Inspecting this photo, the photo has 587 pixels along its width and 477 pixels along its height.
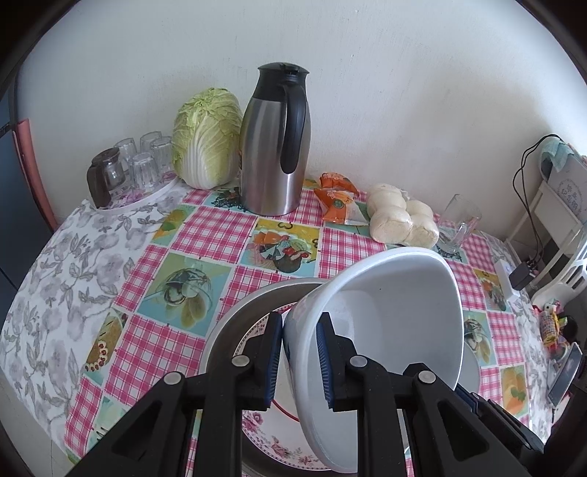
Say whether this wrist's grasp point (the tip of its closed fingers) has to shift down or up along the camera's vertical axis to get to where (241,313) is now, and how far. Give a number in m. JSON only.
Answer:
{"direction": "down", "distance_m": 0.021}

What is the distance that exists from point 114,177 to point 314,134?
1.615 feet

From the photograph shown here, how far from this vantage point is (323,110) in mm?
428

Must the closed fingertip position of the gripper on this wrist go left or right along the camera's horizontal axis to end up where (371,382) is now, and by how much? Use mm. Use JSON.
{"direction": "right", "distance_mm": 25}

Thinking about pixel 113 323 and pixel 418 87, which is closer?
pixel 113 323

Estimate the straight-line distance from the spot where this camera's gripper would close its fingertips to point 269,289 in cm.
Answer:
11.8

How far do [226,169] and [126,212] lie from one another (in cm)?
24.2

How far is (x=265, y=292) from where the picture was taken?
0.241m

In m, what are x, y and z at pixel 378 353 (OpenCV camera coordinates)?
(0.063, 0.074, 0.157)

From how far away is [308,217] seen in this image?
1.424 feet

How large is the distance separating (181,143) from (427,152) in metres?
0.560

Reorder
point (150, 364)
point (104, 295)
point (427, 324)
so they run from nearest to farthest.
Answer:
point (427, 324), point (150, 364), point (104, 295)

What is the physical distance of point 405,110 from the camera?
39.2 cm

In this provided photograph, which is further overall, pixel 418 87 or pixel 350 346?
pixel 418 87

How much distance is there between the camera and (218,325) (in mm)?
207

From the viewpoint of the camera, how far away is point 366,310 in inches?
6.21

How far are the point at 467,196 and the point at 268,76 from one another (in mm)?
614

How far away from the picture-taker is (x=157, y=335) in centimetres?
24.1

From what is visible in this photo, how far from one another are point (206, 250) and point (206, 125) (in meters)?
0.217

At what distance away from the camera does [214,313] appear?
0.279 meters

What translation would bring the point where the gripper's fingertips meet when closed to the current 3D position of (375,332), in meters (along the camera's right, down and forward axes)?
(0.060, 0.021, 0.026)

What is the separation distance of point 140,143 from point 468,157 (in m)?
0.871

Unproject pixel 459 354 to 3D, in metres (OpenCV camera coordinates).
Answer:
(0.101, 0.060, 0.104)

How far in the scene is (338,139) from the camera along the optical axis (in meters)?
0.478

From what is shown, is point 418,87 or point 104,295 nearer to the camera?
point 104,295

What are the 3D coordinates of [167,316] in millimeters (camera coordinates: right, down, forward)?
(-175, 78, 261)

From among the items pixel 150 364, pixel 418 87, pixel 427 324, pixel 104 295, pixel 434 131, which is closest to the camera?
pixel 427 324
